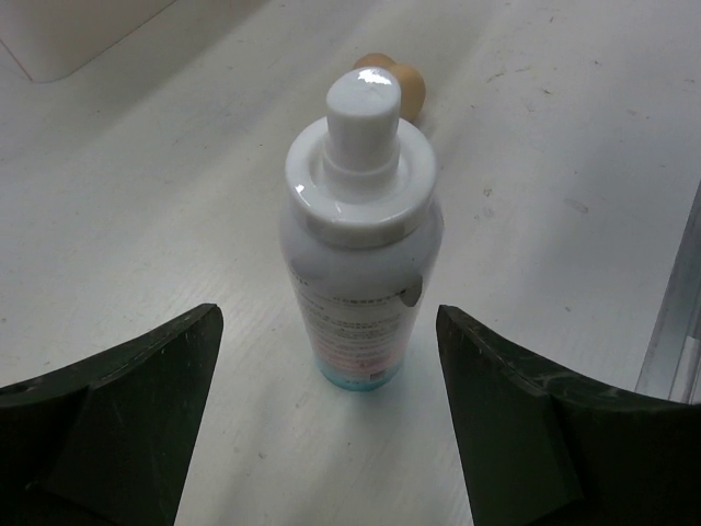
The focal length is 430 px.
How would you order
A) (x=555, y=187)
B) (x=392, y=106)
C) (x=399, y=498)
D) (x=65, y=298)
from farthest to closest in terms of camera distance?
(x=555, y=187), (x=65, y=298), (x=399, y=498), (x=392, y=106)

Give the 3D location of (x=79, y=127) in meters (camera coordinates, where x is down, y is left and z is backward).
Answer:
(-0.096, 0.180, -0.291)

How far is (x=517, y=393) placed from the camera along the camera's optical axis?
7.9 centimetres

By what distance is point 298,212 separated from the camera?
3.75 inches

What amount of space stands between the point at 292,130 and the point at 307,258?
20.4cm

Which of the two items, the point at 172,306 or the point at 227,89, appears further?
the point at 227,89

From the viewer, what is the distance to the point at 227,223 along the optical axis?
25.2cm

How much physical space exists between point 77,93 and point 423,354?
0.302m

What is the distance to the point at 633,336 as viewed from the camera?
0.214m

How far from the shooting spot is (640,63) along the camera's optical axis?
0.308m

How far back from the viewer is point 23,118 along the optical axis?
29.7cm

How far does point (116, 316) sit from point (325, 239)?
7.04 inches

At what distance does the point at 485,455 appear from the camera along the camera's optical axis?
3.84 inches

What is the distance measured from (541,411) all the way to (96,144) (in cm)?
31.0

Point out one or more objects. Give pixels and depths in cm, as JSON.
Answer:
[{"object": "upright white bottle", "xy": [362, 252], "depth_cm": 9.5}]

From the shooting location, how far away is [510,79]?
0.303m

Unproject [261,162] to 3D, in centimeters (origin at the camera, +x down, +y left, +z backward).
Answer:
(-6.6, 5.1, -27.3)

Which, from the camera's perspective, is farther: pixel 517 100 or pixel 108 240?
pixel 517 100
